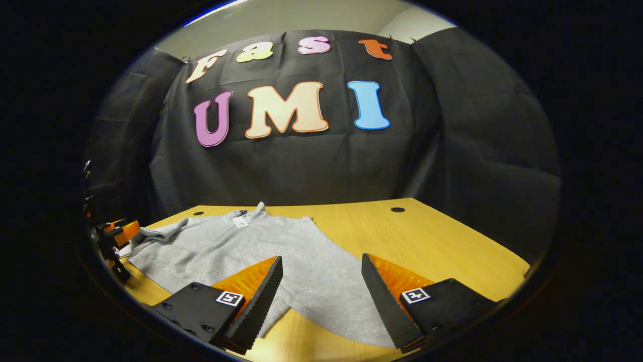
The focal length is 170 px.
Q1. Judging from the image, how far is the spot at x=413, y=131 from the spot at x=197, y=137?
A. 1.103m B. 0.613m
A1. A

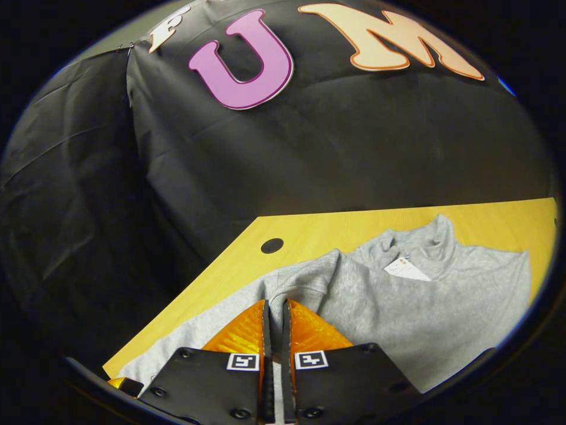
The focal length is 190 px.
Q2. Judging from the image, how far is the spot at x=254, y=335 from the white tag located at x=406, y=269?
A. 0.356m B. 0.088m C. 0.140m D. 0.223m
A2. D

